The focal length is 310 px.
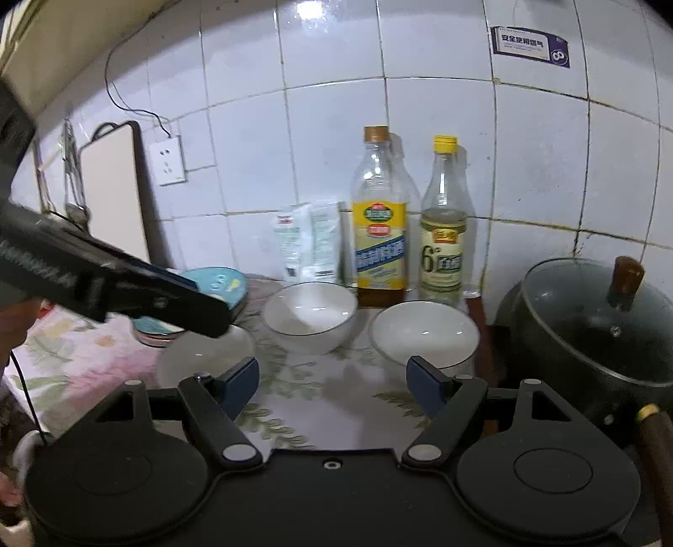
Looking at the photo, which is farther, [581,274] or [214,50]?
[214,50]

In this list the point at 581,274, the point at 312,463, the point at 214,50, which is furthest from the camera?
the point at 214,50

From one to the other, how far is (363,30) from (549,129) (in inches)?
11.61

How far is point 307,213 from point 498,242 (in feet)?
0.978

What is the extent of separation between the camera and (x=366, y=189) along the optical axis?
0.399 m

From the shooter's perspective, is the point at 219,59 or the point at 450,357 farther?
the point at 219,59

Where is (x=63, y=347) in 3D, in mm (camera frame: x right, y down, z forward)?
(-516, 107, 434)

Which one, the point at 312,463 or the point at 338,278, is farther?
the point at 338,278

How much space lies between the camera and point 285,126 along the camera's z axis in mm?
437

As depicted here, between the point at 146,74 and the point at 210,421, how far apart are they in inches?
27.16

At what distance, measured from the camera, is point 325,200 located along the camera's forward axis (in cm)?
47.7

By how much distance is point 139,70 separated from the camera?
43.3cm

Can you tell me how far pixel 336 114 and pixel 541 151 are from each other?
303 mm

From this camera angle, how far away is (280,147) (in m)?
0.457

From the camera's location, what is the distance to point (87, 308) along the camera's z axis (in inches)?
3.09

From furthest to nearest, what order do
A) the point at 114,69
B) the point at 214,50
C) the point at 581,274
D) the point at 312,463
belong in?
1. the point at 114,69
2. the point at 214,50
3. the point at 581,274
4. the point at 312,463

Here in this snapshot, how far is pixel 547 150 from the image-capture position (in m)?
0.330

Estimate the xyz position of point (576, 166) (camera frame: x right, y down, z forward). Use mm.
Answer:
(354, -180, 322)

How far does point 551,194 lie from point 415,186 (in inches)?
8.28

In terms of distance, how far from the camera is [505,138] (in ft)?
1.137

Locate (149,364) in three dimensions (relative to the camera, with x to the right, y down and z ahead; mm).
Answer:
(-264, 106, 391)

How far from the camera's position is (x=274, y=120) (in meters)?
0.436

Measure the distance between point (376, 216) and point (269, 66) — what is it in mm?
295
